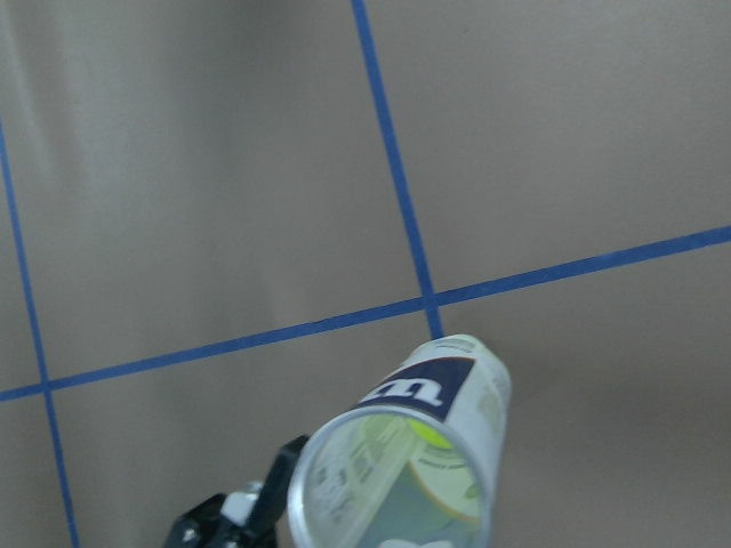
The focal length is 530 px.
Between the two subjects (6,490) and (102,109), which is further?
(6,490)

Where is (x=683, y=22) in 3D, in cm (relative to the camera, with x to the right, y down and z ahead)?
(20.6, -16.2, 34.0)

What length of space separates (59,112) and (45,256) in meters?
0.14

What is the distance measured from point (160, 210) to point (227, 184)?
0.07m

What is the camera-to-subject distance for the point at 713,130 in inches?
13.22

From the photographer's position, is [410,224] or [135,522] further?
[135,522]

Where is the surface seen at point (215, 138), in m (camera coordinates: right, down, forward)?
(-0.130, -0.115, 0.456)

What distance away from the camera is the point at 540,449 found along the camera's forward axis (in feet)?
1.23

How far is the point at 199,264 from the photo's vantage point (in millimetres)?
464

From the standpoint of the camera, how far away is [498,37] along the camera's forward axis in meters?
0.38

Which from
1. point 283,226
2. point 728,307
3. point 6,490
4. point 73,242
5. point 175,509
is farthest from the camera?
point 6,490

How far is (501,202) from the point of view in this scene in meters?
0.38

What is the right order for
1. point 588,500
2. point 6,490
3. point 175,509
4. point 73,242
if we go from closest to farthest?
point 588,500, point 175,509, point 73,242, point 6,490

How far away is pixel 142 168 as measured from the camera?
0.48 m

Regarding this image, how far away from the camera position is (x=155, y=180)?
0.48 m

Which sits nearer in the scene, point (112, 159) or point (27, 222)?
point (112, 159)

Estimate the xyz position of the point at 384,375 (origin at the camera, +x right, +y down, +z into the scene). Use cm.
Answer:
(1.4, 8.0, 41.1)

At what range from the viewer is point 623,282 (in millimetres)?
355

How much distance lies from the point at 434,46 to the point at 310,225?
0.17 meters

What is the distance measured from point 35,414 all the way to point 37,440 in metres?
0.03

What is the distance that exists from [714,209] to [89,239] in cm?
51.5

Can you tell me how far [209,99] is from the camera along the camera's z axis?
0.46m

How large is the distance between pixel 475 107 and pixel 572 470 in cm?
26.7
